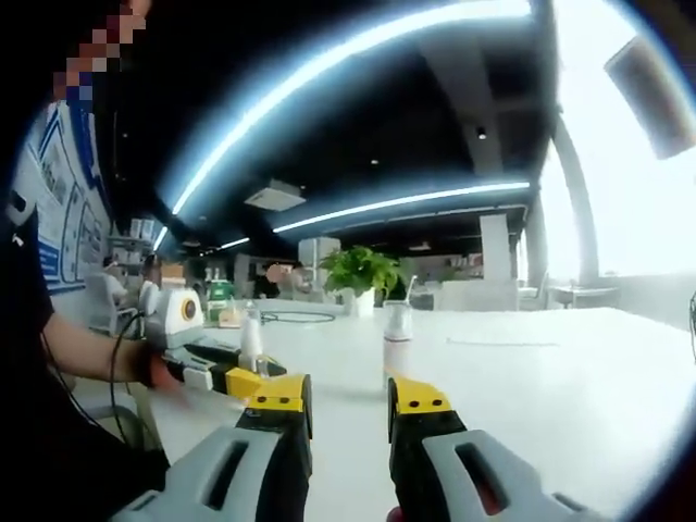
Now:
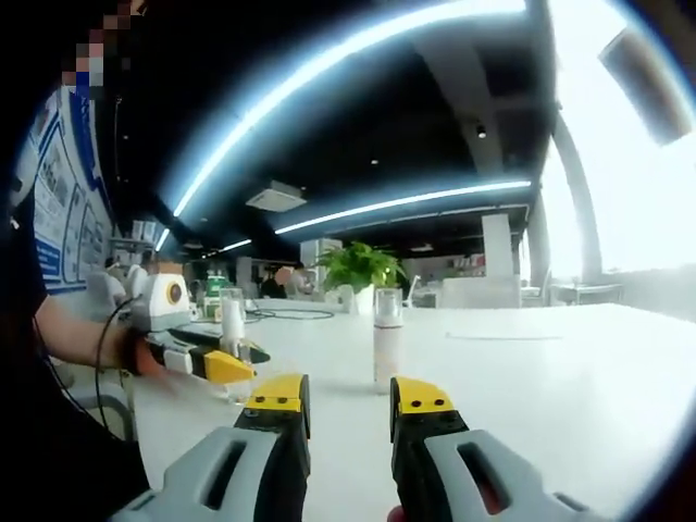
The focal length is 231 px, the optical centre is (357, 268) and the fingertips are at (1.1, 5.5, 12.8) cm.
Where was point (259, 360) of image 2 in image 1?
[276, 373]
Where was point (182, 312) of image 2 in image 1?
[196, 327]
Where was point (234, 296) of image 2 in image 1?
[251, 313]
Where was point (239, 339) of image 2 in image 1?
[257, 356]
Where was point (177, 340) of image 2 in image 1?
[195, 357]
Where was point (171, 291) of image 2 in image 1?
[186, 308]
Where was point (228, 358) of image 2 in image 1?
[248, 375]
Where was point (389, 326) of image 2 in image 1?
[399, 340]
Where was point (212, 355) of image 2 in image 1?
[233, 372]
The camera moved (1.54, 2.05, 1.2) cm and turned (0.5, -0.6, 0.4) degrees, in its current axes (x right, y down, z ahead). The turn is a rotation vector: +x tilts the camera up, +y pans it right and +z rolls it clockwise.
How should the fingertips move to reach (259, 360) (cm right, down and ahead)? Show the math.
Same point in image 1: (276, 373)
Lens distortion: too large to triangulate
Depth by eye ≈ 21.1 cm
Right of the camera ≈ -10.2 cm
Down from the camera ≈ 9.6 cm
Offset = (right, down, depth) - fingertips = (-10.2, 9.6, 21.1) - (1.1, 5.5, 12.8) = (-11.3, 4.1, 8.3) cm
Would closing now pinch that exact spot? no
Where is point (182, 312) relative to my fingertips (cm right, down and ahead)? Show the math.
Same point in image 1: (196, 327)
Lens distortion: too large to triangulate
Depth by eye ≈ 22.1 cm
Right of the camera ≈ -21.6 cm
Down from the camera ≈ 5.4 cm
Offset = (right, down, depth) - fingertips = (-21.6, 5.4, 22.1) - (1.1, 5.5, 12.8) = (-22.7, -0.1, 9.3) cm
Would closing now pinch that exact spot? no
